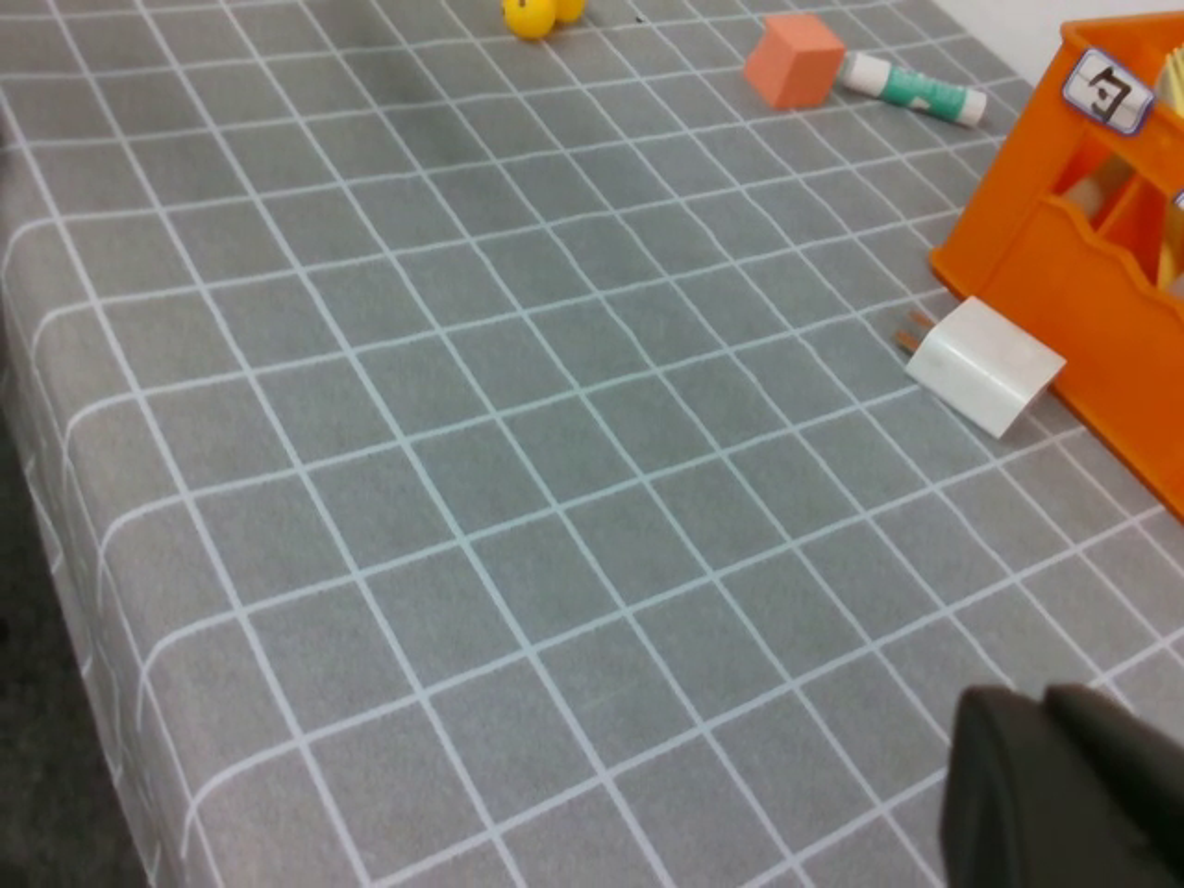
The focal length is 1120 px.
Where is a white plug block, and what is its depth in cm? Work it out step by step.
Pixel: (975, 359)
Endpoints: (932, 328), (1033, 401)
Apparent span = √((1033 − 932)² + (401 − 328)²) = 125 px
Actual span ≈ 5.3 cm
Distance = focal length × actual span / apparent span = 1120 × 5.3 / 125 = 47.5 cm
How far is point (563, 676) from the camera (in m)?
0.373
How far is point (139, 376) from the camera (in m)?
0.409
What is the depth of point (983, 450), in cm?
49.8
